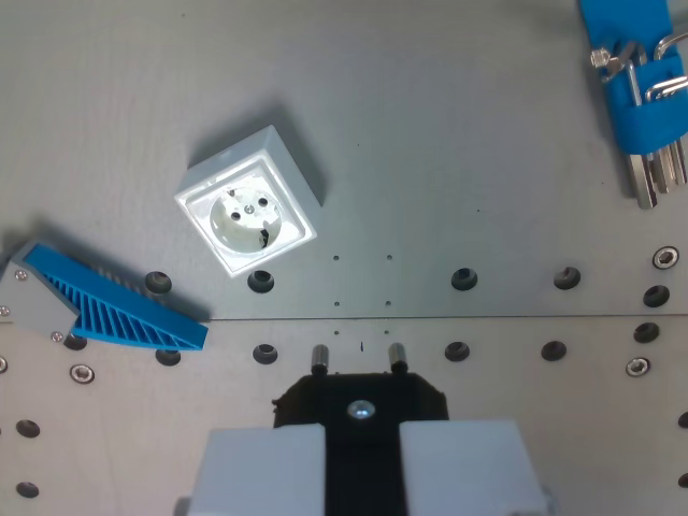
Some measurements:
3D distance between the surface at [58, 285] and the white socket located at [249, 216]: 0.131 m
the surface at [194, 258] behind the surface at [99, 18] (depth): 0.070 m
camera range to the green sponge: not in the image
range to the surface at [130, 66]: 0.380 m
